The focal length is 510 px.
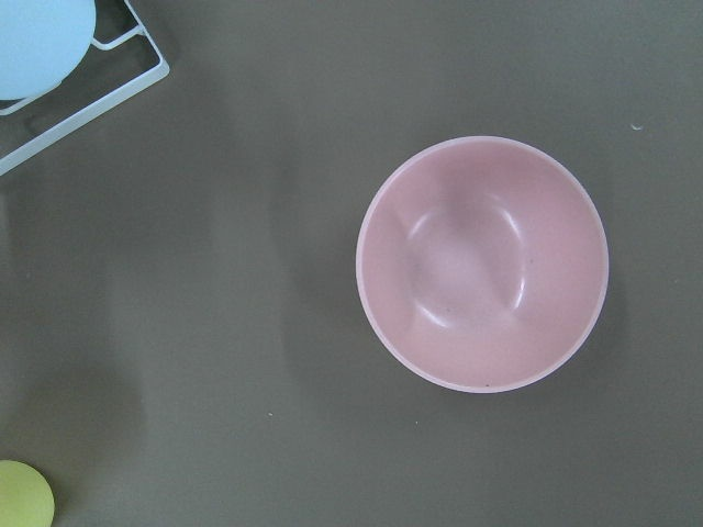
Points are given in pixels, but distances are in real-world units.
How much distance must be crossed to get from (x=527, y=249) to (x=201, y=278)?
0.660 feet

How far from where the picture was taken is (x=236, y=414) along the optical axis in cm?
31.3

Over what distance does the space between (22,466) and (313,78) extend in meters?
0.292

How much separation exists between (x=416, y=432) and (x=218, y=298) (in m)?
0.149

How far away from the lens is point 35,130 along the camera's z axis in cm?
30.9

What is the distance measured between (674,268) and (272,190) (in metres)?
0.265

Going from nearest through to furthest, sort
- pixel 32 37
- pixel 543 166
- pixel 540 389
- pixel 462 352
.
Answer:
pixel 32 37, pixel 543 166, pixel 462 352, pixel 540 389

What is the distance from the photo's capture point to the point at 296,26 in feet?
1.051

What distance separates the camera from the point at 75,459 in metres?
0.307

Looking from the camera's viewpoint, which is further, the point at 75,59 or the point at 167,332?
the point at 167,332

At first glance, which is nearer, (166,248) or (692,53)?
(166,248)

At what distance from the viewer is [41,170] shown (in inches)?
12.20

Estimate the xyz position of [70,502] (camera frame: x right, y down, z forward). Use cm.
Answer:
(-17.0, 14.2, 30.7)

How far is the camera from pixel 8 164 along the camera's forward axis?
0.305m

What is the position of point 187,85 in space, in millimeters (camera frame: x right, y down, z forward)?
(-102, -112, 316)

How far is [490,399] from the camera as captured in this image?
32.5 centimetres

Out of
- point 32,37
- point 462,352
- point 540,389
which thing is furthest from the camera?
point 540,389

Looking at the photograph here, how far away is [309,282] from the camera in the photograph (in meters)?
0.318

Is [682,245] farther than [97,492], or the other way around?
[682,245]

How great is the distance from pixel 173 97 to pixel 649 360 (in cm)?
34.6

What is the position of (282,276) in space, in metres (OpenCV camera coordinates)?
(-0.043, 0.006, 0.317)

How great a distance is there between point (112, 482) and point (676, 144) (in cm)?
41.5

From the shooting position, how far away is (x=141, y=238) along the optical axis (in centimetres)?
31.2
